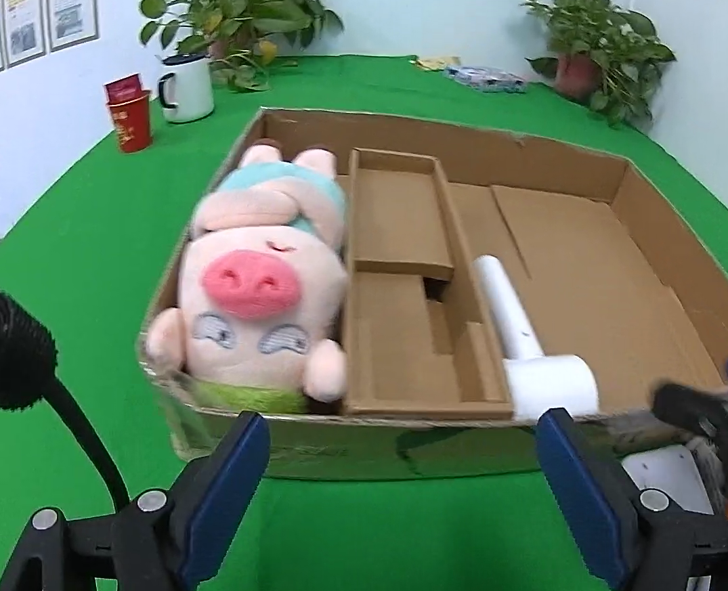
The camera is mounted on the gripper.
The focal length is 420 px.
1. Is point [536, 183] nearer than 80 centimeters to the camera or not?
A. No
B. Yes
B. Yes
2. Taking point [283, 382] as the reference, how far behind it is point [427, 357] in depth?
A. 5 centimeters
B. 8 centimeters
A. 5 centimeters
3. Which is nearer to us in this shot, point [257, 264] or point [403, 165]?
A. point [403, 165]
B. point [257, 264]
B. point [257, 264]
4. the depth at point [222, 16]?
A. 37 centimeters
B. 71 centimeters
B. 71 centimeters
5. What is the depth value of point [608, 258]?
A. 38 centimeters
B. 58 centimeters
A. 38 centimeters
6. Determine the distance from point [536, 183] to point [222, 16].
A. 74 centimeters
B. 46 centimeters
A. 74 centimeters
